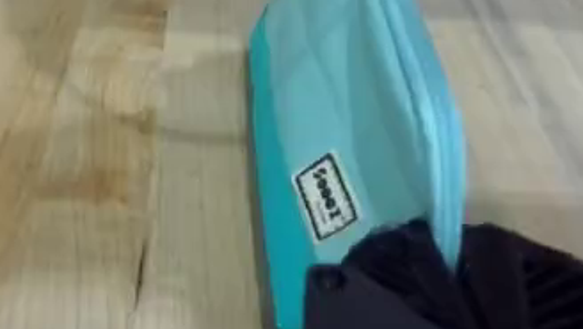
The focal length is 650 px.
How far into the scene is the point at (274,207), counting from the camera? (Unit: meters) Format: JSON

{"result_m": 0.258}

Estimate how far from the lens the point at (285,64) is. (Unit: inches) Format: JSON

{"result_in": 11.6}

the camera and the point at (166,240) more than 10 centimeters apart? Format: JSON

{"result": true}

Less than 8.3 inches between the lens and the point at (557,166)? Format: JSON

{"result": false}

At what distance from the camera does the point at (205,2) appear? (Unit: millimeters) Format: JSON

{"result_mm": 401}

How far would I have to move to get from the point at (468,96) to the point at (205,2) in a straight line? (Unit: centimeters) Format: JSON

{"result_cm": 17.1}

